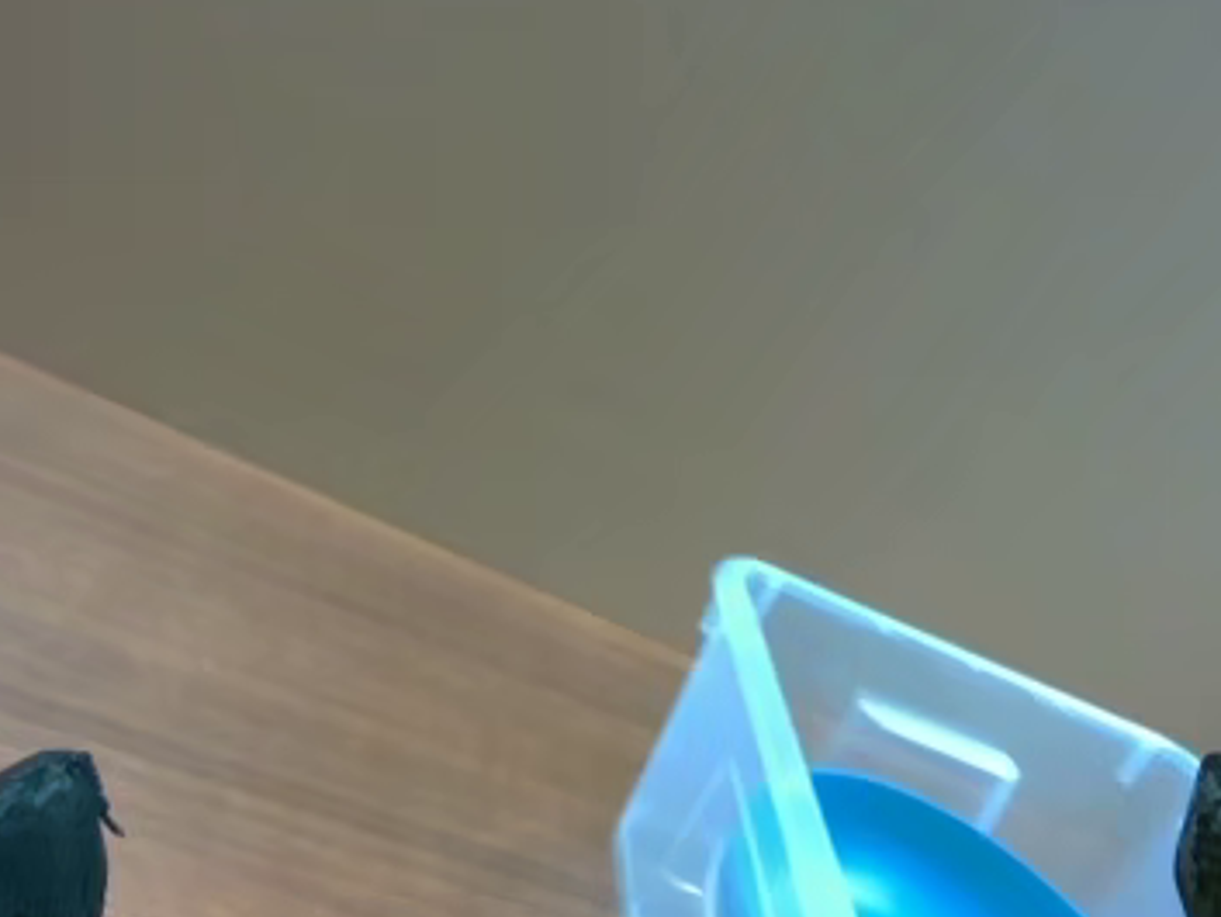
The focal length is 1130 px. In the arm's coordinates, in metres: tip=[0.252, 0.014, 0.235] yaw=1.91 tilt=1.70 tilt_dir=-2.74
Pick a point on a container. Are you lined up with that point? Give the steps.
Container: at (835, 700)
Going straight down, the gripper lands: below the image
Offset right in the image ≈ 0.174 m
Offset up in the image ≈ 0.355 m
Image right, in the arm's axes = (cos(yaw), sin(yaw)) = (cos(1.91), sin(1.91)) = (-0.333, 0.943)
Image up, in the arm's axes = (-sin(yaw), cos(yaw)) = (-0.943, -0.333)
Move = offset right * image right + offset up * image up = 0.174 * (-0.333, 0.943) + 0.355 * (-0.943, -0.333) = (-0.393, 0.046) m
New position = tip + move = (0.252, 0.014) + (-0.393, 0.046) = (-0.141, 0.060) m
Length of the move = sqrt((-0.393)^2 + 0.046^2) = 0.396 m
Lined up (within 0.02 m)? 0.396 >= 0.02, so no
